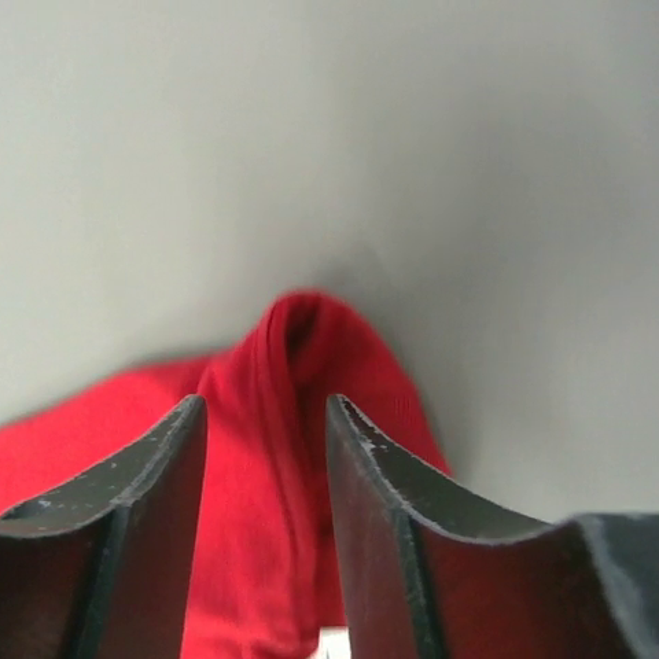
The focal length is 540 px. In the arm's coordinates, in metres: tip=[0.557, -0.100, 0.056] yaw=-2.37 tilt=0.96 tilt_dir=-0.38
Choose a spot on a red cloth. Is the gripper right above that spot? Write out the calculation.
Red cloth: at (265, 584)
Where the gripper would land: (272, 404)
Error right in the picture ≈ -0.005 m
Error up in the picture ≈ -0.055 m
Picture right, in the arm's axes = (cos(yaw), sin(yaw)) = (cos(-2.37), sin(-2.37)) = (-0.717, -0.697)
Picture up, in the arm's axes = (-sin(yaw), cos(yaw)) = (0.697, -0.717)
Move = error right * picture right + error up * picture up = -0.005 * (-0.717, -0.697) + (-0.055) * (0.697, -0.717) = (-0.035, 0.043) m
Target = tip + move = (0.557, -0.100) + (-0.035, 0.043) = (0.522, -0.057) m
Length of the move = sqrt((-0.035)^2 + 0.043^2) = 0.055 m
Lined up (within 0.02 m)? 0.055 >= 0.02, so no
